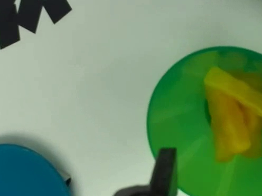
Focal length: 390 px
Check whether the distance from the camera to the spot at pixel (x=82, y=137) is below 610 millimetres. Yes
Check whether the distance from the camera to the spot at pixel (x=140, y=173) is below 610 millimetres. Yes
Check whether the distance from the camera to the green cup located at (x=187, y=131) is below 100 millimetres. No
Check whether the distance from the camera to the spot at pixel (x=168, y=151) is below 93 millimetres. No
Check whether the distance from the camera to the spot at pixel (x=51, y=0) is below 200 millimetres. No
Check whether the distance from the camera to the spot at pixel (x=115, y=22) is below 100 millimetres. No
